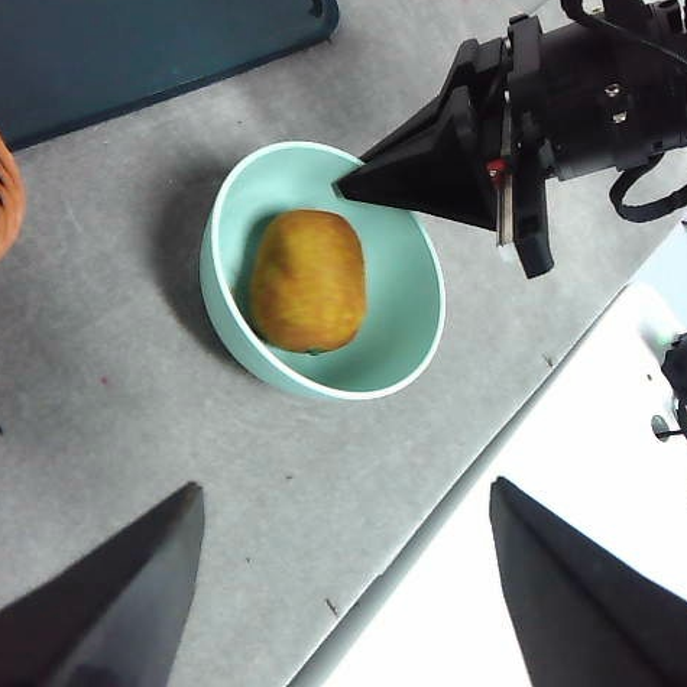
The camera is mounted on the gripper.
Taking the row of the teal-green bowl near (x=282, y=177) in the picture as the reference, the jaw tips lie below it.
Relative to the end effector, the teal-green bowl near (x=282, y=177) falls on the left.
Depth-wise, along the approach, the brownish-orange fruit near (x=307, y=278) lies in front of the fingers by 0.177 m.
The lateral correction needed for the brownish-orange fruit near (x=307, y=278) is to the left.
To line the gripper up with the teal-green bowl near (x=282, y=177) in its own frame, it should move 0.033 m to the left and 0.034 m up.
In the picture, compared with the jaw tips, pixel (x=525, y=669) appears lower.
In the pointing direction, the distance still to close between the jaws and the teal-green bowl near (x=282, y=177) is 0.219 m.
